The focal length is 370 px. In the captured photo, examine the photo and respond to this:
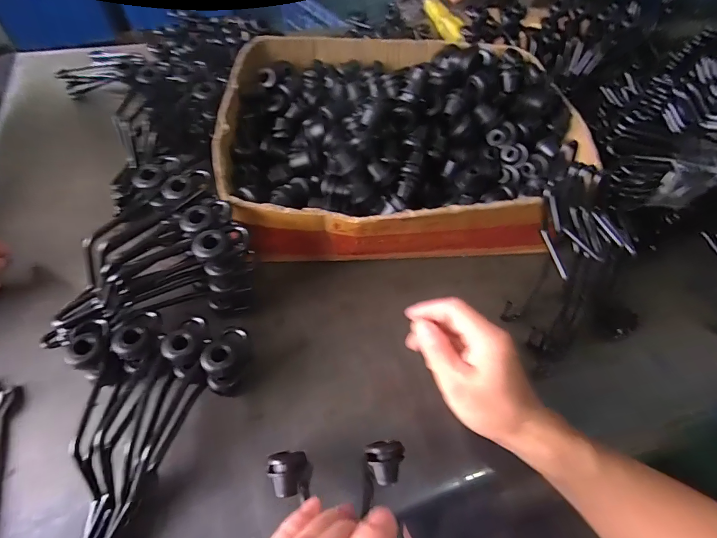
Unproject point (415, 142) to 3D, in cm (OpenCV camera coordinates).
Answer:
(6.7, -14.7, 42.6)

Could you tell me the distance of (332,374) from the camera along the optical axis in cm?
39.0

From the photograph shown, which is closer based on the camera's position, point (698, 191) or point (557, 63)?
point (698, 191)

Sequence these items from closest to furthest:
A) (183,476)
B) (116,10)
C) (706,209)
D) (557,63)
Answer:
(183,476) → (706,209) → (557,63) → (116,10)

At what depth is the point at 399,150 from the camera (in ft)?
1.400

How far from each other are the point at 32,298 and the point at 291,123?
0.373 metres

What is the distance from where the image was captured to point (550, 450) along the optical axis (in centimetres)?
27.1

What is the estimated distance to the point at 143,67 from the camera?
489 millimetres

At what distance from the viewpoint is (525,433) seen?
27.9 cm

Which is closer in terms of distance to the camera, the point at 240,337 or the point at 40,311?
the point at 240,337

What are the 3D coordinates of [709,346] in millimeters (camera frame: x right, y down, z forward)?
(423, 93, 440)

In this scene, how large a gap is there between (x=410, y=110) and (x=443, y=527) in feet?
1.718

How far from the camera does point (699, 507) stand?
0.811ft

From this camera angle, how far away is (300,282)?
0.442m

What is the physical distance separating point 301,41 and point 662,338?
24.53 inches

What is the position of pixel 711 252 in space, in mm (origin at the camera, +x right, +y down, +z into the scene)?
(466, -22, 482)

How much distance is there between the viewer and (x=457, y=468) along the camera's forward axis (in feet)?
1.133

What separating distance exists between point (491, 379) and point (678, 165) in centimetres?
34.1

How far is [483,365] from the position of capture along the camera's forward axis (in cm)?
28.6

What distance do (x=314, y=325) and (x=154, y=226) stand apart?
201 mm

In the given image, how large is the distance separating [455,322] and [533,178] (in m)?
0.241

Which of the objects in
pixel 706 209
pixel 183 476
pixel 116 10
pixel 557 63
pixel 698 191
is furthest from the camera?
pixel 116 10

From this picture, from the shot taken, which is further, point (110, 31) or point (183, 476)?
point (110, 31)
